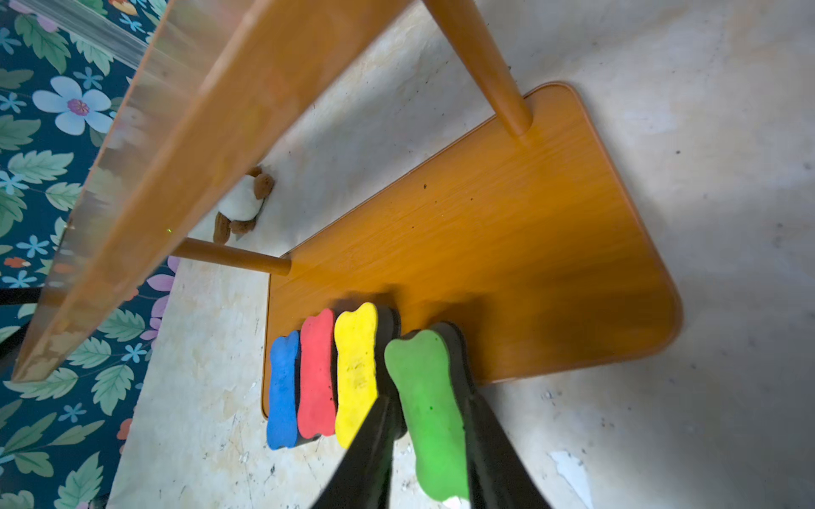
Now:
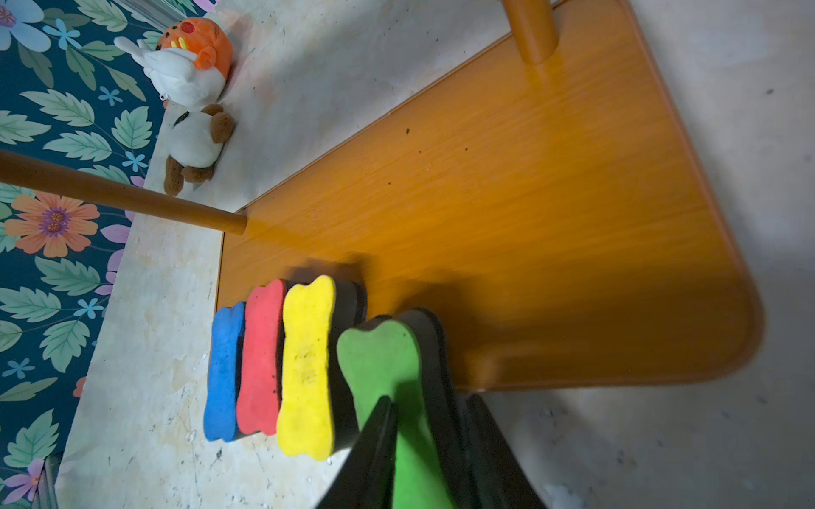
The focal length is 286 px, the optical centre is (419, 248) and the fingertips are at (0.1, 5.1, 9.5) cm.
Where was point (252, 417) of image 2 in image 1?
[312, 422]
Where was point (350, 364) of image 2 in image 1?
[396, 367]
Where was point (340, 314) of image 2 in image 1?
[382, 331]
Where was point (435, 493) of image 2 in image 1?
[458, 457]
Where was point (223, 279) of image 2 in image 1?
[272, 314]
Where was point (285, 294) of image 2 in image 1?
[335, 320]
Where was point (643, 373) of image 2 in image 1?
[610, 355]
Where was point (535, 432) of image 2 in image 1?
[539, 411]
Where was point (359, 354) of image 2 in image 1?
[402, 358]
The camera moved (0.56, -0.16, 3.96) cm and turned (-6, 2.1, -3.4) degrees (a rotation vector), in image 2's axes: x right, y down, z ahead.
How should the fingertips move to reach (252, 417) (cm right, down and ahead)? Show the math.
Same point in image 1: (312, 422)
Lens distortion: small
Corrected for the turn = (312, 422) rotated by (6, -2.1, 3.4) degrees = (297, 379)
Disparity in x = 297 - 252 = 45 px
Pixels from centre = 297 - 419 = -122 px
Depth = (focal length * move right - pixels from centre * move ahead) / disparity = (286 * 0.56 - (-122) * 3.96) / 45 = (160.16 - (-483.12)) / 45 = 643.28 / 45 = 14.3 cm
Right of the camera ≈ -8.4 cm
Down from the camera ≈ 7.9 cm
From the fingertips = (right, down, depth) - fingertips = (-8.4, 7.9, 14.3) - (0.1, 5.1, 9.5) = (-8.5, 2.8, 4.8) cm
Would closing now pinch that exact spot? no
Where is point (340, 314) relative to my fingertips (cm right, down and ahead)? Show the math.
Same point in image 1: (382, 331)
Lens distortion: small
Corrected for the turn = (382, 331) rotated by (6, -2.1, 3.4) degrees = (368, 297)
Disparity in x = 368 - 340 = 28 px
Pixels from centre = 368 - 419 = -51 px
Depth = (focal length * move right - pixels from centre * move ahead) / disparity = (286 * 0.56 - (-51) * 3.96) / 28 = (160.16 - (-201.96)) / 28 = 362.12 / 28 = 12.9 cm
Right of the camera ≈ -3.6 cm
Down from the camera ≈ 2.8 cm
From the fingertips = (right, down, depth) - fingertips = (-3.6, 2.8, 12.9) - (0.1, 5.1, 9.5) = (-3.7, -2.3, 3.4) cm
Would closing now pinch that exact spot? no
